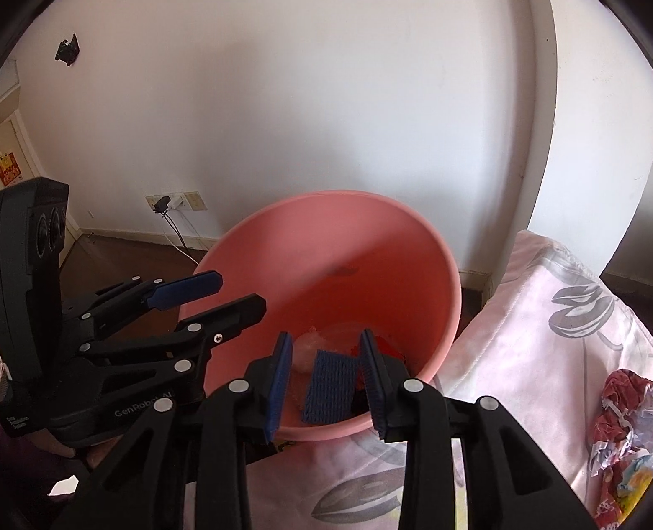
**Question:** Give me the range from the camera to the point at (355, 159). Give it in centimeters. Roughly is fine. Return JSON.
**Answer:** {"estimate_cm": 56}

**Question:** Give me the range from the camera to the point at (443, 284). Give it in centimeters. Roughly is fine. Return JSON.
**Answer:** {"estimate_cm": 17}

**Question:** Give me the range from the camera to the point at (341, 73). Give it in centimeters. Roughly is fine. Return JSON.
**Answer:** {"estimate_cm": 41}

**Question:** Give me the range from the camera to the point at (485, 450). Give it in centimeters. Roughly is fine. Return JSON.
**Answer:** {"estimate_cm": 5}

